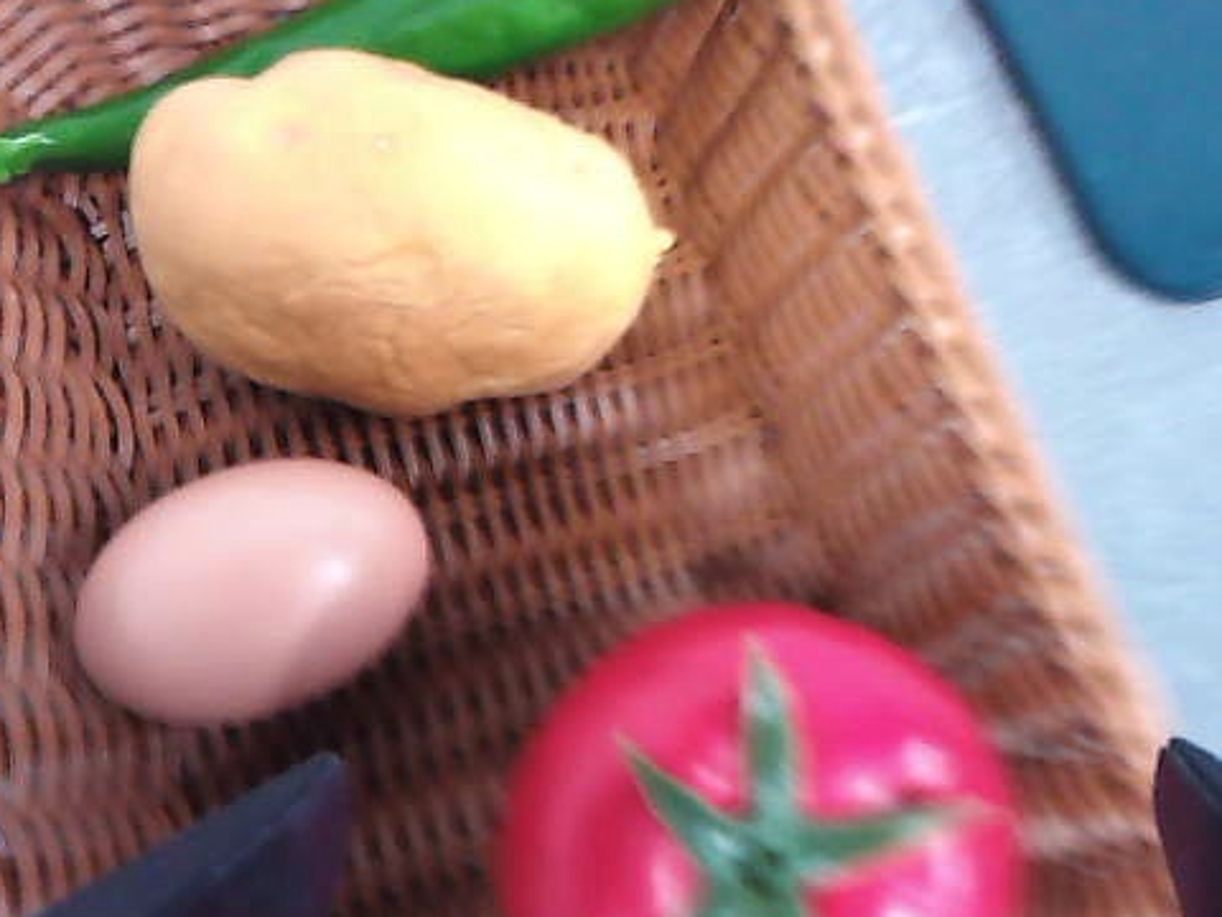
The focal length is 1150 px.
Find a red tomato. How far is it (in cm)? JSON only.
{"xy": [762, 862], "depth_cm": 16.4}
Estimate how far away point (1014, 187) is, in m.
0.299
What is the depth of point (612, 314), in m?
0.226
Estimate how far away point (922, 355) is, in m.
0.215
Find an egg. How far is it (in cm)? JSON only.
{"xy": [253, 589], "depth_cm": 20.0}
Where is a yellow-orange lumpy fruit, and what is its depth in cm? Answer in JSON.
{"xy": [390, 227], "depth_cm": 20.1}
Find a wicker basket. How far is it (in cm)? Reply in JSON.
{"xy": [889, 375], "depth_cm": 22.2}
